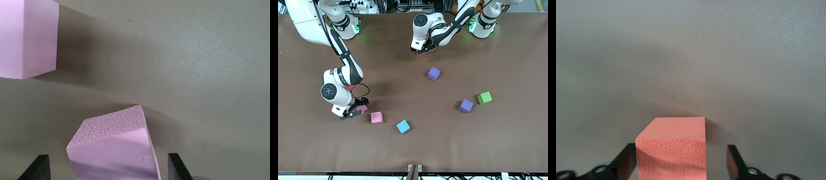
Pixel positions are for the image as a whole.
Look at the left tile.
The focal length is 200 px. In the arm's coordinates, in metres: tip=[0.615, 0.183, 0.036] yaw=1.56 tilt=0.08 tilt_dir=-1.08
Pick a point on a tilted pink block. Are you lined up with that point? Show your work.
Tilted pink block: pixel (113, 166)
Spot straight below the gripper: (109, 156)
Gap right in the picture ≈ 0.006 m
Gap up in the picture ≈ 0.005 m (measured parallel to the ground, though from here the point appears below the landing spot)
Picture right, in the arm's axes = (cos(yaw), sin(yaw)) = (cos(1.56), sin(1.56)) = (0.011, 1.000)
Picture up, in the arm's axes = (-sin(yaw), cos(yaw)) = (-1.000, 0.011)
Move = gap right × picture right + gap up × picture up = 0.006 × (0.011, 1.000) + 0.005 × (-1.000, 0.011) = (-0.005, 0.006) m
New position = tip + move = (0.615, 0.183) + (-0.005, 0.006) = (0.610, 0.189) m
Length of the move = √((-0.005)² + 0.006²) = 0.008 m
Lined up (within 0.02 m)? 0.008 < 0.02, so yes
